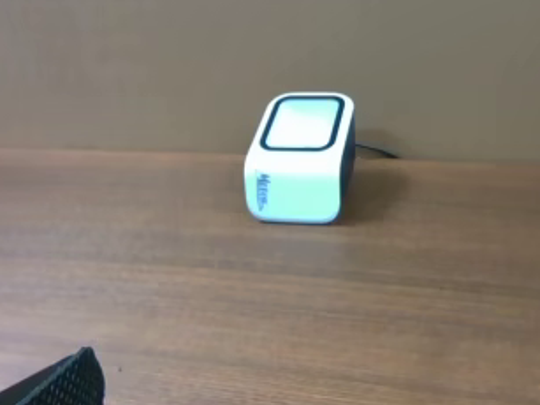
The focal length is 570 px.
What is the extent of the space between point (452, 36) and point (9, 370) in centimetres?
46.6

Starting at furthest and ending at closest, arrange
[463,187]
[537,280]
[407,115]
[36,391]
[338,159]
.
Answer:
[407,115] → [463,187] → [338,159] → [537,280] → [36,391]

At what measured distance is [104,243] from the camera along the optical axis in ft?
1.813

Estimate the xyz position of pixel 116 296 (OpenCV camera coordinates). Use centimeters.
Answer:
(-11.4, 7.2, 47.3)

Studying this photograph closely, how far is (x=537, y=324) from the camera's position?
36.5 centimetres

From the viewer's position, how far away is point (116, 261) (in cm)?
52.4

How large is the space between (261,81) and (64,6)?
0.242 m

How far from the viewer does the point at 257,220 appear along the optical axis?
1.810ft

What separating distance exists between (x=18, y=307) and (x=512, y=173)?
46.2cm

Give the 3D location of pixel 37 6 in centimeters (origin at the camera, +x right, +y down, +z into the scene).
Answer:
(-26.1, -22.7, 70.4)

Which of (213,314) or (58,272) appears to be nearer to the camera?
(213,314)

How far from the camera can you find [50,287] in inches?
19.66

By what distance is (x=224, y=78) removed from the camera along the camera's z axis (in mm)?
664

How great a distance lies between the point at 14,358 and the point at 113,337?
0.063 m

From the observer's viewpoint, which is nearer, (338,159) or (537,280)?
(537,280)

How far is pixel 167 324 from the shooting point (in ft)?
1.413

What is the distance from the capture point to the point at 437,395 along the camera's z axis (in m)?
0.329

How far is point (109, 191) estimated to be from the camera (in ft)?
2.153

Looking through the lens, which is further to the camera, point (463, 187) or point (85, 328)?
point (463, 187)

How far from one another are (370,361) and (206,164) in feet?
1.245

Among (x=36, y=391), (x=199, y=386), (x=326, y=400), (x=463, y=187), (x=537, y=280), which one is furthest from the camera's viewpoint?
(x=463, y=187)

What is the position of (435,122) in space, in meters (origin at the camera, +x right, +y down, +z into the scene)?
(0.180, -0.087, 0.598)

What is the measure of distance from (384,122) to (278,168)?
0.546 ft
